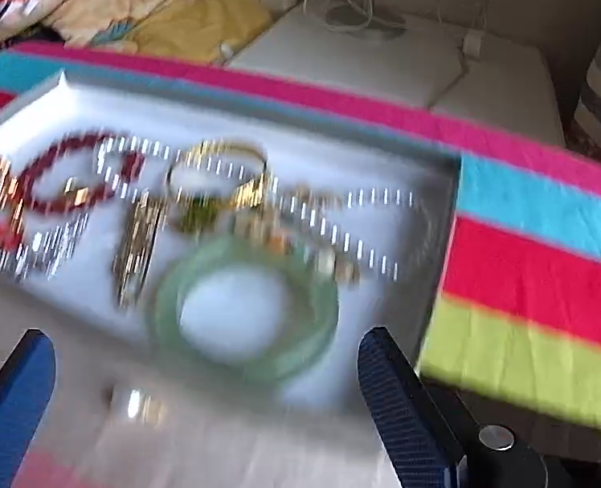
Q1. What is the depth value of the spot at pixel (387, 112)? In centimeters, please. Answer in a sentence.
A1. I'd say 35.7 cm.

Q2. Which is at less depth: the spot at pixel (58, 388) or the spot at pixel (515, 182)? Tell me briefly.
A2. Looks like the spot at pixel (58, 388).

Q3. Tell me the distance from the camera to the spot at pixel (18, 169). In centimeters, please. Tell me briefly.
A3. 28.5 cm.

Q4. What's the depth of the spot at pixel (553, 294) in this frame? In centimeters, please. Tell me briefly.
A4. Around 24.5 cm.

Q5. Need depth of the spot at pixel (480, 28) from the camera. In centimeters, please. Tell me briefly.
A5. Maybe 88.2 cm.

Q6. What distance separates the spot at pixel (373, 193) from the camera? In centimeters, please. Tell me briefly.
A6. Around 28.2 cm.

